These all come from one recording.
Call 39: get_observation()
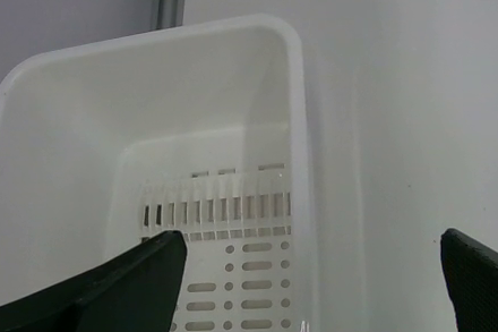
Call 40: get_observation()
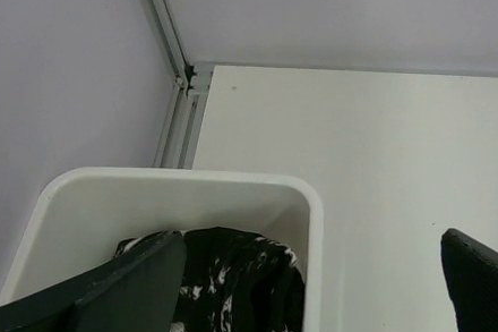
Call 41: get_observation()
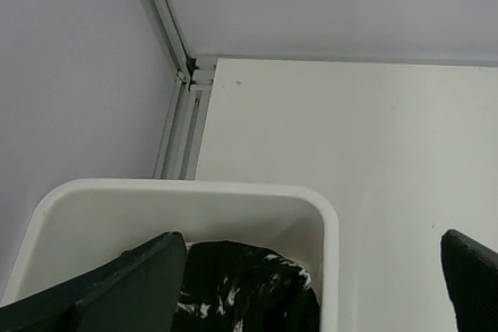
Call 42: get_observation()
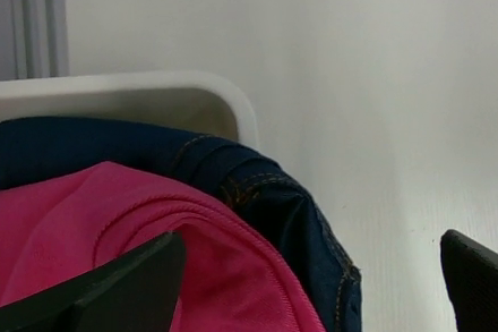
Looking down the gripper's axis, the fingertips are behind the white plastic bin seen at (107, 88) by 5.8 inches.
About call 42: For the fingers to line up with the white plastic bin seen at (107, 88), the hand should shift 5.2 inches to the left.
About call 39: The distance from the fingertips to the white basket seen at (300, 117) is 6.9 inches.
